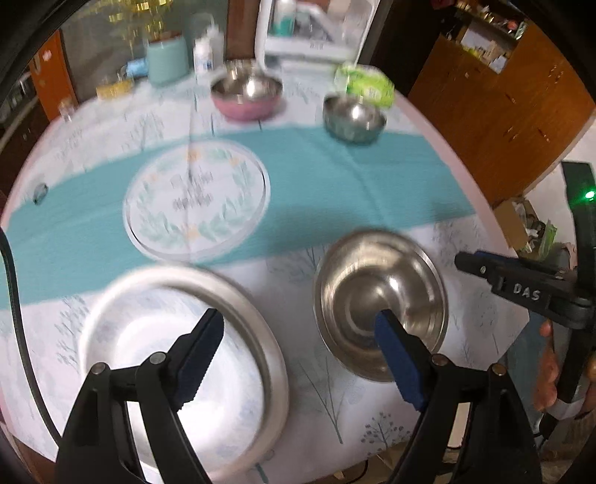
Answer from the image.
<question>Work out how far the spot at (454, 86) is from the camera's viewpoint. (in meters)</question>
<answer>The depth is 1.143 meters.</answer>
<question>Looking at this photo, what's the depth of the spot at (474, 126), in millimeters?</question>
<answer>Estimated at 1156 millimeters.</answer>
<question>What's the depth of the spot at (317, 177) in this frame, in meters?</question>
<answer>I'd say 0.307 meters.</answer>
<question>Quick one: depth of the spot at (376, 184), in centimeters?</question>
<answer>That's 32.3 centimeters.</answer>
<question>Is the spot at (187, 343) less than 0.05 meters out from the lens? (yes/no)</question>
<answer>No</answer>
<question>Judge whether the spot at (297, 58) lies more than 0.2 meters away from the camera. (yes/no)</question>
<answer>Yes</answer>
